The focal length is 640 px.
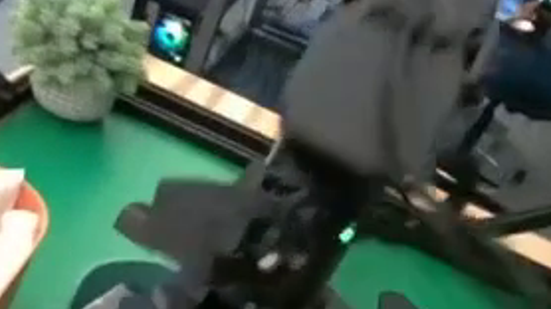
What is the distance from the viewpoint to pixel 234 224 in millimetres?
264

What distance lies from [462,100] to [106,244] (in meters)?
0.403

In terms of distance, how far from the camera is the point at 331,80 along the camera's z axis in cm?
24.6

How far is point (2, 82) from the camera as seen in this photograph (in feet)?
2.211

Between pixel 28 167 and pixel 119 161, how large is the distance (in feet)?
0.341

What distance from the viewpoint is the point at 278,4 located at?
3435 millimetres

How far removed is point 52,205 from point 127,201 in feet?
0.259

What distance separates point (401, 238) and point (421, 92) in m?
0.563

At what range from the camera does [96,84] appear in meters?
0.679

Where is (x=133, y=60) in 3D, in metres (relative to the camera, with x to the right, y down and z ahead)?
(-0.155, -0.101, 0.695)

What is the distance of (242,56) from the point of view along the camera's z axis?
119.33 inches

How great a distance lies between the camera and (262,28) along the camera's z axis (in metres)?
3.285

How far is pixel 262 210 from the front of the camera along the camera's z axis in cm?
26.6

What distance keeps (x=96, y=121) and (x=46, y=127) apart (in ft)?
0.214

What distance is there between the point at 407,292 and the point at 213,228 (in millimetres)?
478

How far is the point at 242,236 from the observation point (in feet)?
0.856

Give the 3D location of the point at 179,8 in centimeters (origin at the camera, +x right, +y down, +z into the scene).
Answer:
(-37.1, -54.7, 246.1)

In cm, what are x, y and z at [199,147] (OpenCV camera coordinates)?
(-9.5, -0.8, 78.3)
